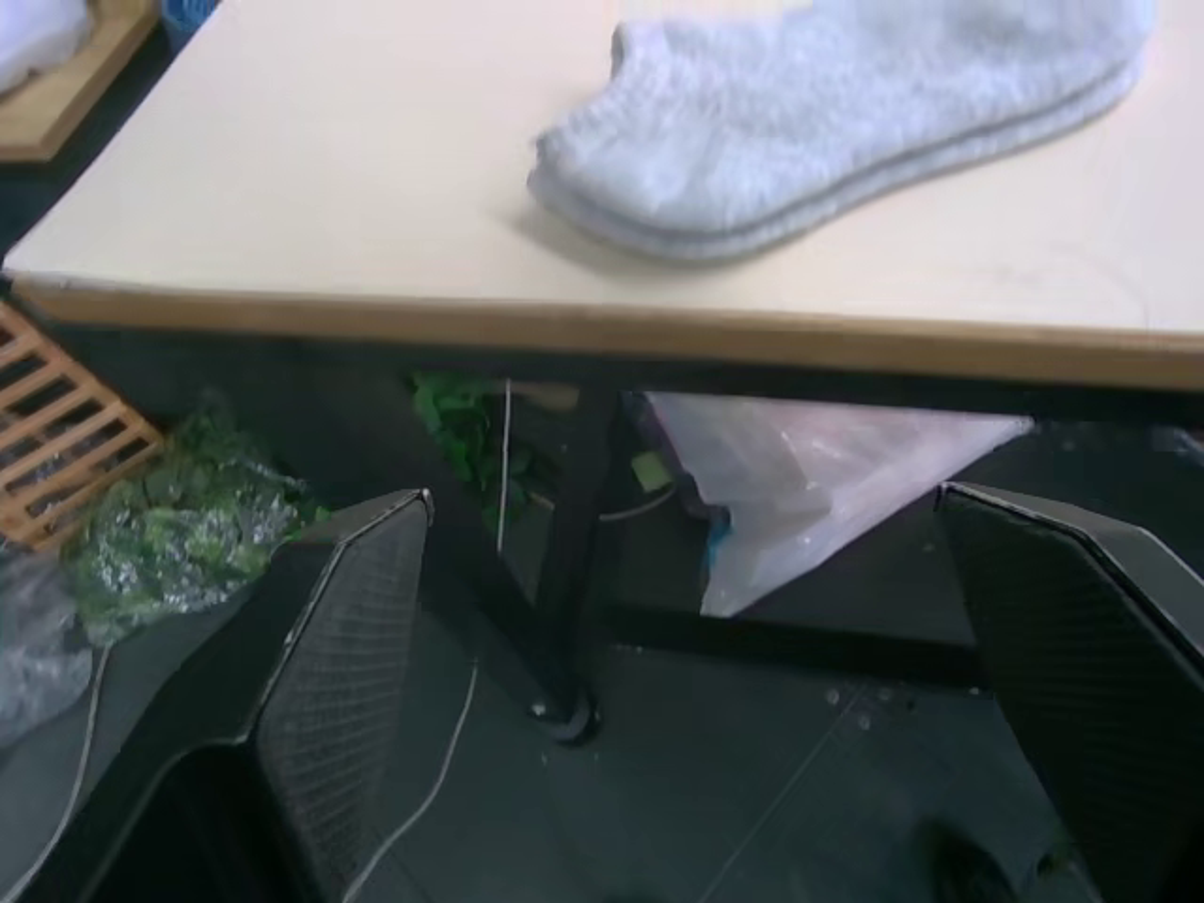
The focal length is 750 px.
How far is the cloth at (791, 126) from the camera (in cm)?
24.9
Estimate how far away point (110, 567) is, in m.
1.022
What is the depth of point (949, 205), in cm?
22.5
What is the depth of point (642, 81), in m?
0.258
